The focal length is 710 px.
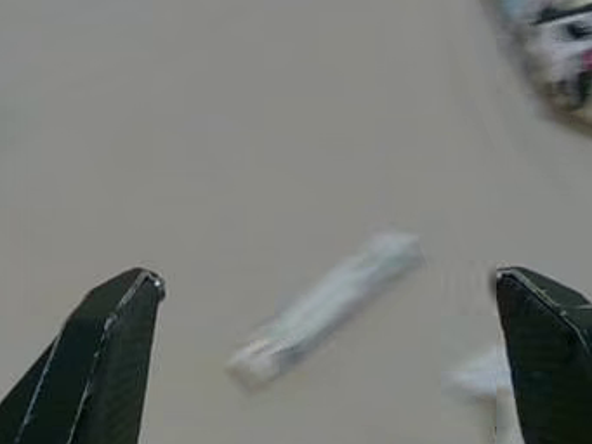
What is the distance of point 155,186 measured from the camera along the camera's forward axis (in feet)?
1.709

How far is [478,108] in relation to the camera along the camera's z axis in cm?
56.9

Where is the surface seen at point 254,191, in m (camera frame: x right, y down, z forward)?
(-0.030, -0.023, 0.515)

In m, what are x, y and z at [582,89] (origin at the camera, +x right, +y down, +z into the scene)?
(0.214, -0.099, 0.523)

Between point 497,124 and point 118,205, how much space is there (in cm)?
29.9

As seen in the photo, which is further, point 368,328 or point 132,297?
point 368,328

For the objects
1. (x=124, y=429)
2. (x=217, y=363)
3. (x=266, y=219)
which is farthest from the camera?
(x=266, y=219)

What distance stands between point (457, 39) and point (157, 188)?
0.305 meters

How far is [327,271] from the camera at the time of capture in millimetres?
468

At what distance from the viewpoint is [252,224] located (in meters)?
0.496

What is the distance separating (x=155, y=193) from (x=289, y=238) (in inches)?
4.23

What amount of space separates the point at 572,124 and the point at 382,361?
0.862 ft

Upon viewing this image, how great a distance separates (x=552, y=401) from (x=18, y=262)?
1.464 ft

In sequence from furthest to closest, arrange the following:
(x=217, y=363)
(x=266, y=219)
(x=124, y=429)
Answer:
(x=266, y=219), (x=217, y=363), (x=124, y=429)

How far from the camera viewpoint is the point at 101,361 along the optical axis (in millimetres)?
82

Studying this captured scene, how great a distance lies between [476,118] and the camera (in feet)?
1.839

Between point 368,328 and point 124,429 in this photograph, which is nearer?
point 124,429

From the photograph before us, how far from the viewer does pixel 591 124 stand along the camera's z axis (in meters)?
0.555

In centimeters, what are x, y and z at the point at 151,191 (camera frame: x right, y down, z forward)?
(-10.6, -2.3, 51.7)

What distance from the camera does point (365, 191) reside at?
1.687 ft

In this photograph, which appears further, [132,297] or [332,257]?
[332,257]

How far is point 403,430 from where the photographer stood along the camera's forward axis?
40.5cm

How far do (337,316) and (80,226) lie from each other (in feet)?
0.639
